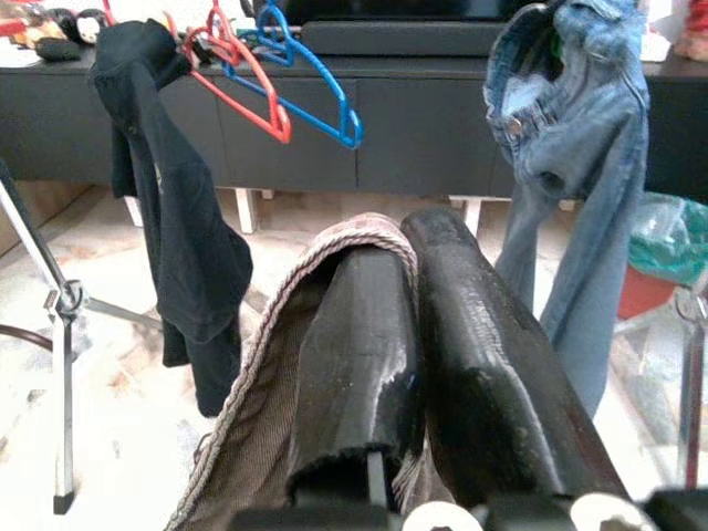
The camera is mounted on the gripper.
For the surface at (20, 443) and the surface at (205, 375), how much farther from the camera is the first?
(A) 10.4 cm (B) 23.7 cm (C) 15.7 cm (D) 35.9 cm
(C)
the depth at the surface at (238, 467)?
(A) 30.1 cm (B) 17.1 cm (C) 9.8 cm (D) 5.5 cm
(C)
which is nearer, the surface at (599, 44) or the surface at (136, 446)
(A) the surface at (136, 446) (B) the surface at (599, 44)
(B)
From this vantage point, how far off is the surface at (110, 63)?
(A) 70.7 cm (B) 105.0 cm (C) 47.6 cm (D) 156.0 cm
(C)
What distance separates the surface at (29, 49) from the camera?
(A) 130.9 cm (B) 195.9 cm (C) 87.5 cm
(A)
